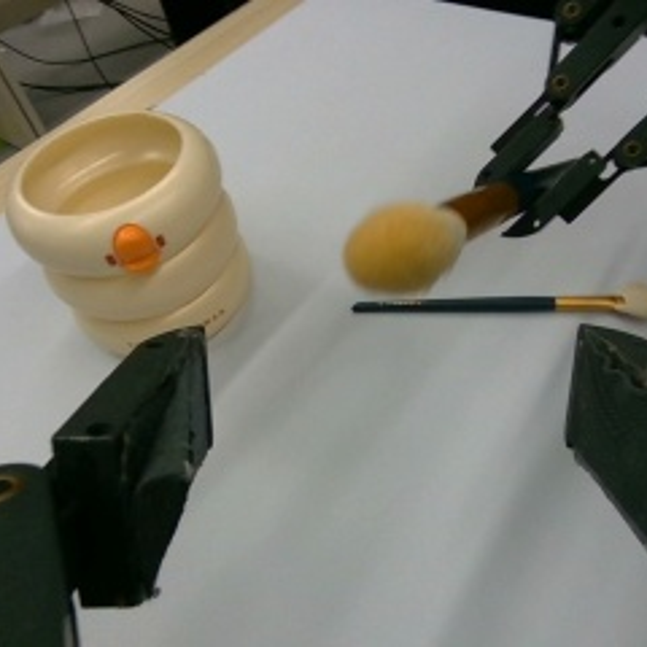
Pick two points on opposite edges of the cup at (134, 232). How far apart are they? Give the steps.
True span ≈ 9.5 cm
Edges: (40, 262), (230, 202)
Span in the image = √((230 − 40)² + (262 − 202)²) = 199 px
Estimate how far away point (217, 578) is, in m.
0.246
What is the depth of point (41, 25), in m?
2.039
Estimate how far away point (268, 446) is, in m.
0.283
